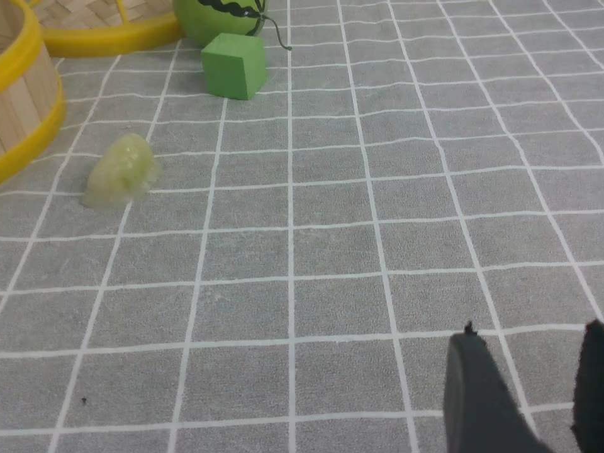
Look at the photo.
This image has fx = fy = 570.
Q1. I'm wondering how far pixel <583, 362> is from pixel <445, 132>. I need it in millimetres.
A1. Estimated: 305 millimetres.

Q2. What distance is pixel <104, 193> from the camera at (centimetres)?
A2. The camera is 34.6 centimetres from pixel <104, 193>.

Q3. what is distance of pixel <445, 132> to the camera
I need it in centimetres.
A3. Around 39.1 centimetres.

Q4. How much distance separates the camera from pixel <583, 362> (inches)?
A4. About 4.1 inches.

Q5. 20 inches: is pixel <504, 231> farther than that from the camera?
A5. no

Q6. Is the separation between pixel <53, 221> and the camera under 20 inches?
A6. yes

